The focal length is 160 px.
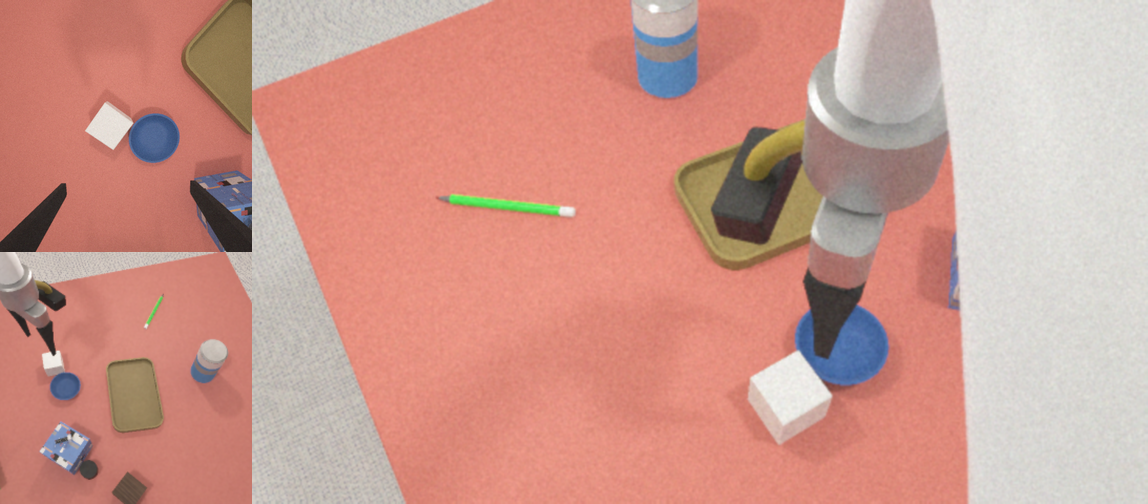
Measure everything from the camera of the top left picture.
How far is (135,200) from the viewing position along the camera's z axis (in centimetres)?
28.2

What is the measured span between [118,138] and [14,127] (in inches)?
6.69

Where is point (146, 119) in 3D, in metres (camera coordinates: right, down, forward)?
(0.031, -0.011, 0.240)

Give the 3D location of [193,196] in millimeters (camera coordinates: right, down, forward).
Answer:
(41, 43, 95)

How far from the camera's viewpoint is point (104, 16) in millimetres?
220

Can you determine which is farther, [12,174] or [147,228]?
[147,228]

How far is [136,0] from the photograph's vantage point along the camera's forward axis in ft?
0.713

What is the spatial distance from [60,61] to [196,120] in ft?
0.757

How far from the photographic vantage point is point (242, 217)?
0.677 ft

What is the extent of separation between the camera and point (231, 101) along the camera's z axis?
0.249 m

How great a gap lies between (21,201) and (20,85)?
0.195 metres

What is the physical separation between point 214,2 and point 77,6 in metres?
0.195

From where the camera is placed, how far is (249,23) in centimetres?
22.6

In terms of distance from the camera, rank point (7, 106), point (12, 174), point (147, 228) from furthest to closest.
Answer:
point (147, 228)
point (12, 174)
point (7, 106)

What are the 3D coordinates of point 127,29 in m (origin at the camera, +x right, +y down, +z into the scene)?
(0.003, -0.140, 0.224)

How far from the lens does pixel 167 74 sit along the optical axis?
0.785 ft

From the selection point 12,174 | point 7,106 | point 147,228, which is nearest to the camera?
point 7,106

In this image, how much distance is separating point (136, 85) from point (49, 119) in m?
0.145

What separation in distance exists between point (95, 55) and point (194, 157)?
0.230 m

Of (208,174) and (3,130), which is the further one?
(208,174)

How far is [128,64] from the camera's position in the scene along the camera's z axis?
9.22 inches

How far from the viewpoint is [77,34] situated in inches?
8.78
